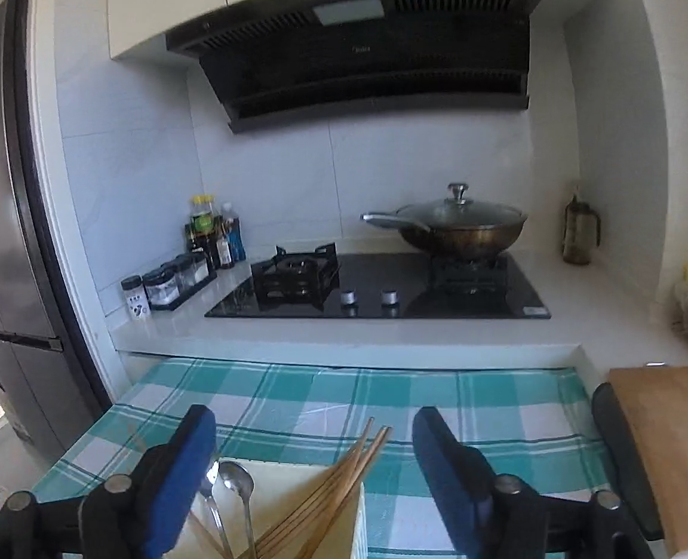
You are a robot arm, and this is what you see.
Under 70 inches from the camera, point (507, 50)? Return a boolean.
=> True
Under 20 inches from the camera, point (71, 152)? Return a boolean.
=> False
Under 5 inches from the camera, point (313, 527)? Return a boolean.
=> False
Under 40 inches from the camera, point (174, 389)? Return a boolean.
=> True
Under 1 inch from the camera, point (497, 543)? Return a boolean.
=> False
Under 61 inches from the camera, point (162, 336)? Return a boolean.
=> True
